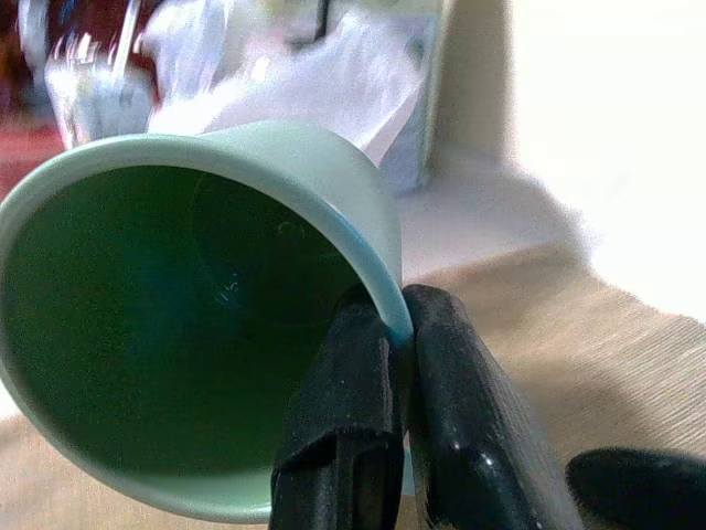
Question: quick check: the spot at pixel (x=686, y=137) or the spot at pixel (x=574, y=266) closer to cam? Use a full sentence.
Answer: Of the spot at pixel (x=686, y=137) and the spot at pixel (x=574, y=266), the one in front from the camera's view is the spot at pixel (x=686, y=137).

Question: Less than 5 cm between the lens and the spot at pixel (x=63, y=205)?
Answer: no

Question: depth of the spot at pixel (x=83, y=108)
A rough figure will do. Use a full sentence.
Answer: The distance between the lens and the spot at pixel (x=83, y=108) is 20 cm.

